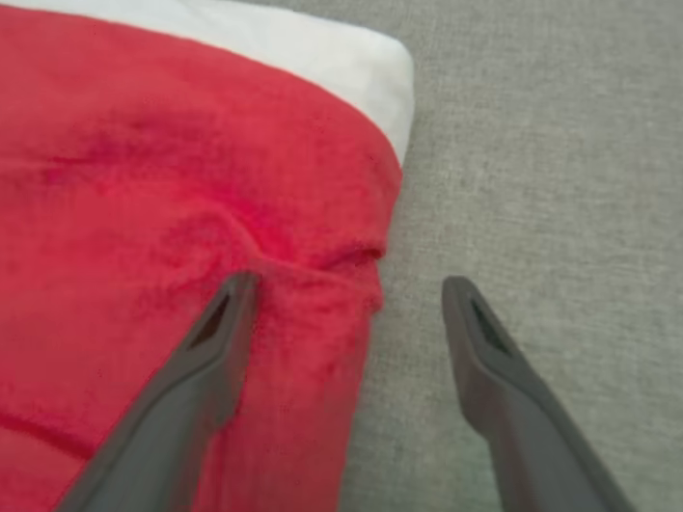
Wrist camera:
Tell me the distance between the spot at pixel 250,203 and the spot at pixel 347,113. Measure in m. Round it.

0.03

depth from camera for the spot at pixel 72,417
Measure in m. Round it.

0.10

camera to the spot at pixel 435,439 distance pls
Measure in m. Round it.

0.11

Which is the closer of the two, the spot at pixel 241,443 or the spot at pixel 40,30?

spot at pixel 241,443

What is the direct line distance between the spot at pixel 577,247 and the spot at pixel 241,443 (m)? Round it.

0.09

